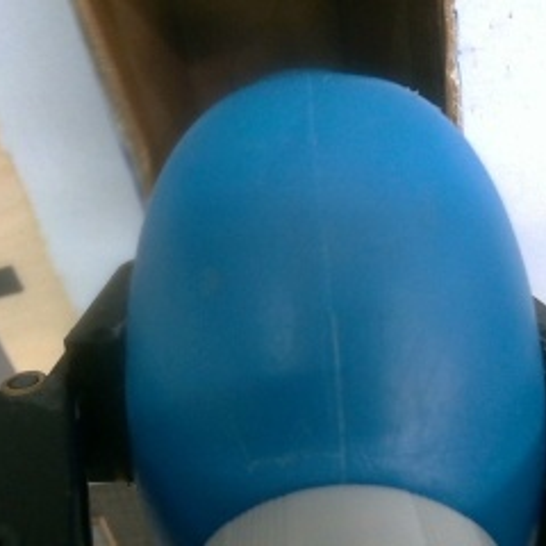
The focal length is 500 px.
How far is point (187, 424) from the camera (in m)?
0.066
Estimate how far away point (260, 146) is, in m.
0.077
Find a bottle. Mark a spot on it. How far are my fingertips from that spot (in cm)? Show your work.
Where the fingertips would meet: pixel (297, 306), depth ≈ 11.4 cm
Bottle: pixel (331, 331), depth ≈ 6.5 cm
Forward = object depth − fingertip depth = 6.5 − 11.4 = -4.9 cm
Right of the fingertips ≈ 0.0 cm
Down from the fingertips ≈ 0.0 cm
Straight-line distance = √(forward² + right² + down²) = √((-4.9)² + 0.0² + 0.0²) = 4.9 cm
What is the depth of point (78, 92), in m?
0.287
